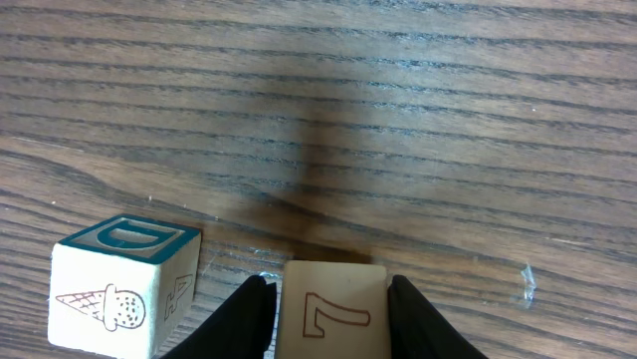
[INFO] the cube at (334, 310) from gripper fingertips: 13 mm.
